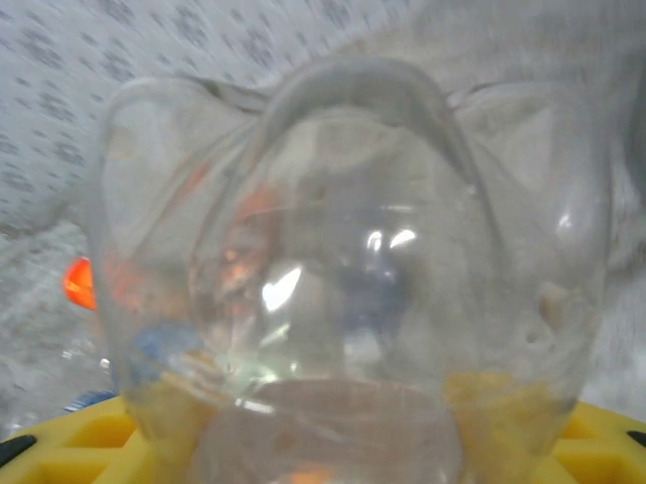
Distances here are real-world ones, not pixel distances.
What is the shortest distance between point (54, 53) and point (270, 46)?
271mm

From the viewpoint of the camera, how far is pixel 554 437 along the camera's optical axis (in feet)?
0.200

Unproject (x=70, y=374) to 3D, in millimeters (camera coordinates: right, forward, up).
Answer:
(-282, 433, -147)

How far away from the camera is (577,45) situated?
0.358 m

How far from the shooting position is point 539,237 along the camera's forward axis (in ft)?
0.705

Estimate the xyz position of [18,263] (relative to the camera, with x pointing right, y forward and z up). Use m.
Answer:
(-0.461, 0.589, -0.032)

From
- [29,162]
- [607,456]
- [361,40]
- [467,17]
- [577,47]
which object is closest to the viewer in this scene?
[607,456]

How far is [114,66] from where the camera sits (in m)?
0.516

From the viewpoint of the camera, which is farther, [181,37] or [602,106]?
[181,37]

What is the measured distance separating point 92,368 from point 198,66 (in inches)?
15.80

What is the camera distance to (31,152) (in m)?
0.603

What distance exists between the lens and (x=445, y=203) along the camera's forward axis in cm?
23.0

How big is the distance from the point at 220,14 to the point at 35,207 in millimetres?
449

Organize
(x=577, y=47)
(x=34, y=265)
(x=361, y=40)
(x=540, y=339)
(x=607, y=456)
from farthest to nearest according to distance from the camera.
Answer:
1. (x=34, y=265)
2. (x=361, y=40)
3. (x=577, y=47)
4. (x=540, y=339)
5. (x=607, y=456)

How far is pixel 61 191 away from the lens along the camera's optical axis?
2.101 feet

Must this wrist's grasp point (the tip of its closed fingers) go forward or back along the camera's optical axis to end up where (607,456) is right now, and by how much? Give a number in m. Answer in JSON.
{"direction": "back", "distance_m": 0.038}

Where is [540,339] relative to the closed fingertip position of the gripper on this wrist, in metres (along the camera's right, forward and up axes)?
(0.105, 0.098, -0.012)

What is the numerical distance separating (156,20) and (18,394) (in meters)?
0.475

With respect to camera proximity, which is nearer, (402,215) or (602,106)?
(402,215)

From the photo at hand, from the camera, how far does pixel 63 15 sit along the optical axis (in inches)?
18.03

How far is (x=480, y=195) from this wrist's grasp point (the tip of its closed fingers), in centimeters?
17.7

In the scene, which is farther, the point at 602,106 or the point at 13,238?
the point at 13,238

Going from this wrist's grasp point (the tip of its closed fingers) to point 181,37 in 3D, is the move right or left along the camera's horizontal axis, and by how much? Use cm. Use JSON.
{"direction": "left", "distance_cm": 18.5}

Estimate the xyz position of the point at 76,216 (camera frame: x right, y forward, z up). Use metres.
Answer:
(-0.370, 0.583, 0.039)

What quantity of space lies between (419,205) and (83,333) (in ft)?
1.397

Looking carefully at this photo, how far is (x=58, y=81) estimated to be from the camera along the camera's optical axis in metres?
0.520

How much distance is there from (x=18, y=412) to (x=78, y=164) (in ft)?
1.239
